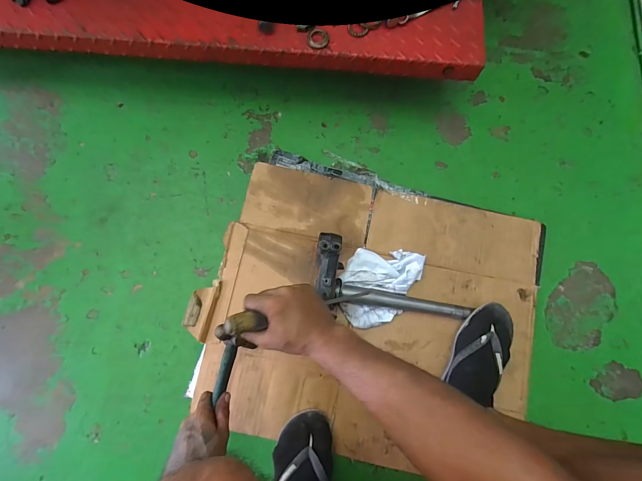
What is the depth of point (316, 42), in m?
0.55
